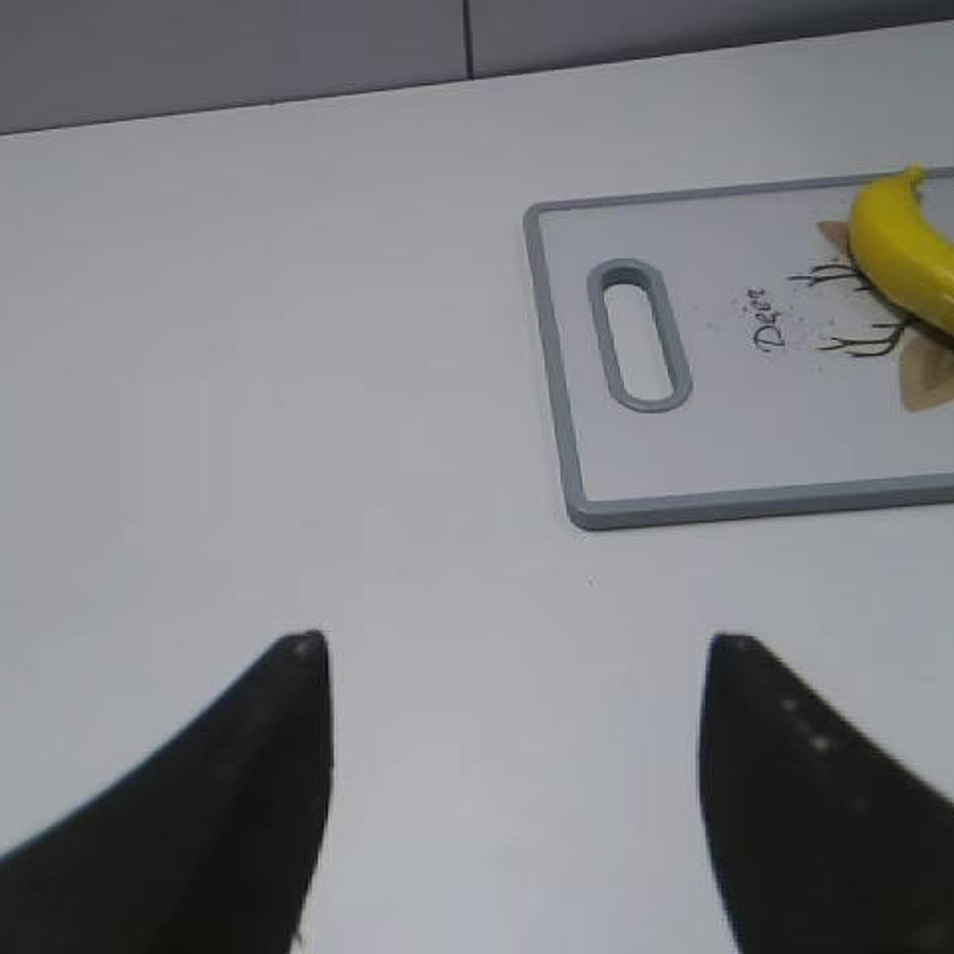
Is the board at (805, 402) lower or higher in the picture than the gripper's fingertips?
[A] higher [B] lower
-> A
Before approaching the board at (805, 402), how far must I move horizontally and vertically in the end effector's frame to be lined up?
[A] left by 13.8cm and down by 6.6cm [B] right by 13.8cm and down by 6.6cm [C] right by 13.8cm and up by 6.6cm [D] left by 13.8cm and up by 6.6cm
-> B
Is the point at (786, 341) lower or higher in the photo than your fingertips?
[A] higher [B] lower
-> A
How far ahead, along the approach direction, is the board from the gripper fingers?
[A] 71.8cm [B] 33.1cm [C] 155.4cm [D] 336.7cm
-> B
